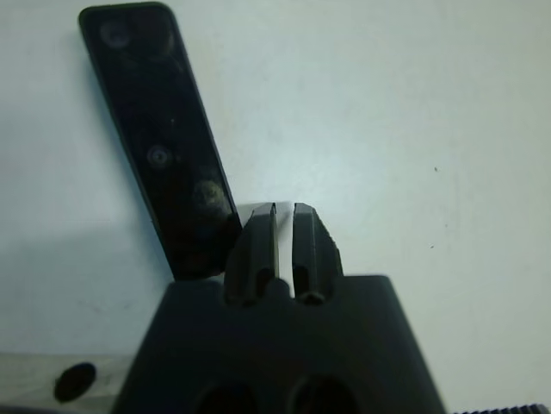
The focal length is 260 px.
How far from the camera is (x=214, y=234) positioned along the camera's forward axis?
0.100 metres

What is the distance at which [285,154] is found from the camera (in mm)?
118

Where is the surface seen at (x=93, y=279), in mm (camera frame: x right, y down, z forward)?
(-72, 22, 95)

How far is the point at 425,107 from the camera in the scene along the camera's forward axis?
0.485 ft

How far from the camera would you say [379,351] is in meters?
0.048

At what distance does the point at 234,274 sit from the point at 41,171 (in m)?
0.075

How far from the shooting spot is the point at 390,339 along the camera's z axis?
0.050m

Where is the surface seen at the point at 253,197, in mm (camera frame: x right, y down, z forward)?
(-14, -11, 115)

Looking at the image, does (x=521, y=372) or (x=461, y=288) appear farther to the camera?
(x=521, y=372)

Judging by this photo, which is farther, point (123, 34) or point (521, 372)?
point (521, 372)

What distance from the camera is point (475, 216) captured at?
0.179 metres

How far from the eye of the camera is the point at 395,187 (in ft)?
0.482

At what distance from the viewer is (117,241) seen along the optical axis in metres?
0.097

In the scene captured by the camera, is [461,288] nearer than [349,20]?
No

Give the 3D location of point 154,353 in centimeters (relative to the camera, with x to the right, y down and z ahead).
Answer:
(-2.5, 2.5, 4.9)

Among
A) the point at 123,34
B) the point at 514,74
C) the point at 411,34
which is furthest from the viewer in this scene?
the point at 514,74

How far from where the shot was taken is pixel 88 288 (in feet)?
0.312

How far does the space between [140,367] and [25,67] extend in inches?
4.00

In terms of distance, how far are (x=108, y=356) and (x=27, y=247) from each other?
0.050m

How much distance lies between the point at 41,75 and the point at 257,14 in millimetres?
82

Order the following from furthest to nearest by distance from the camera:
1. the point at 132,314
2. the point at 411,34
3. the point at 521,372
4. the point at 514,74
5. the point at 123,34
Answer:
the point at 521,372 → the point at 514,74 → the point at 411,34 → the point at 132,314 → the point at 123,34

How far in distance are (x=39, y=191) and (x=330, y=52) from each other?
131 mm

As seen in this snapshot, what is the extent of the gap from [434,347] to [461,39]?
202mm
